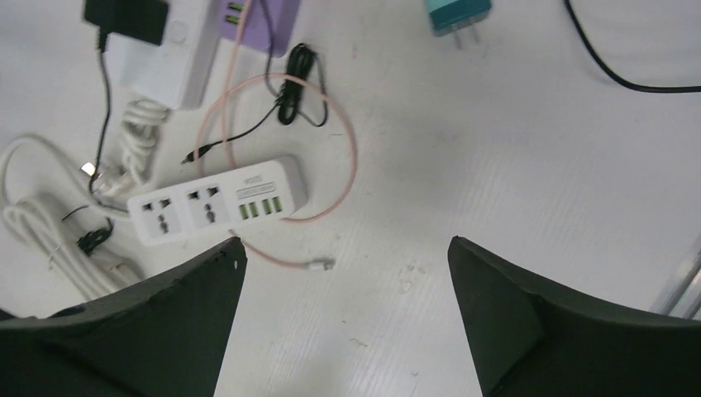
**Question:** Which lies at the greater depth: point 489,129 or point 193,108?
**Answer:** Point 193,108

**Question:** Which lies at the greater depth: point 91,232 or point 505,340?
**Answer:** Point 91,232

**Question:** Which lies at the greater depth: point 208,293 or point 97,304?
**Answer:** Point 208,293

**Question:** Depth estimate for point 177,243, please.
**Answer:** About 0.363 m

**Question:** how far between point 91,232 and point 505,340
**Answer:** About 0.420 m

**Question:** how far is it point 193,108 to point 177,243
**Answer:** About 0.139 m

